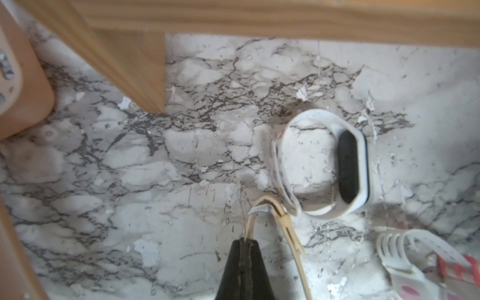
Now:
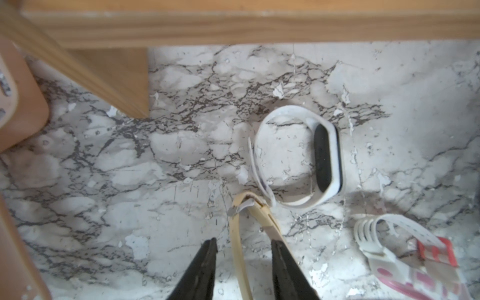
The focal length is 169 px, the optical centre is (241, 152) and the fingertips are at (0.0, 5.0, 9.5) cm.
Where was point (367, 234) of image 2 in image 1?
[392, 249]
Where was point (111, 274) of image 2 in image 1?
[117, 282]
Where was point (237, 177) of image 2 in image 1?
[256, 182]
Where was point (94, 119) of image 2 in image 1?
[104, 111]
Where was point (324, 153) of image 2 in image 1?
[351, 161]
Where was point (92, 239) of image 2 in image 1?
[98, 242]
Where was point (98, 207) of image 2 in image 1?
[105, 208]
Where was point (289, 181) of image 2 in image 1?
[310, 189]
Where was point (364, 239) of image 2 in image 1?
[388, 255]
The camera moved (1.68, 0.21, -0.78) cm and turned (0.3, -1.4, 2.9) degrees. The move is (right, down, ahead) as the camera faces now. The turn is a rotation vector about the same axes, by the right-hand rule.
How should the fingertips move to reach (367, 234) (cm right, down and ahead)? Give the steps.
Match in image 1: (392, 249)
Lens distortion: small
With the camera's turn undone = (392, 249) rotated by (-0.3, 1.4, -2.9) degrees = (405, 244)
Shift in x = 405 - 367 = 38 px
Pixels from centre = 405 - 241 = 164 px
Depth = (focal length * move right - pixels from centre * move ahead) / shift = (169 * 1.68 - 164 * (-0.78)) / 38 = (283.92 - (-127.92)) / 38 = 411.84 / 38 = 10.8 cm
Right of the camera ≈ 8.1 cm
Down from the camera ≈ 4.9 cm
From the fingertips = (right, down, depth) - fingertips = (8.1, 4.9, 10.8) - (0.0, 5.0, 9.5) = (8.1, -0.1, 1.3) cm
If I closed now, would that point be between the fingertips? no
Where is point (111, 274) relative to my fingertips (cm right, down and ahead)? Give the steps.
Match in image 1: (117, 282)
Lens distortion: small
With the camera's turn undone = (117, 282) rotated by (-0.3, 1.4, -2.9) degrees = (129, 287)
Shift in x = 129 - 111 = 18 px
Pixels from centre = 129 - 241 = -112 px
Depth = (focal length * move right - pixels from centre * move ahead) / shift = (169 * 1.68 - (-112) * (-0.78)) / 18 = (283.92 - 87.36) / 18 = 196.56 / 18 = 10.9 cm
Right of the camera ≈ -8.5 cm
Down from the camera ≈ 7.4 cm
From the fingertips = (right, down, depth) - fingertips = (-8.5, 7.4, 10.9) - (0.0, 5.0, 9.5) = (-8.5, 2.4, 1.4) cm
If I closed now, would that point be between the fingertips? no
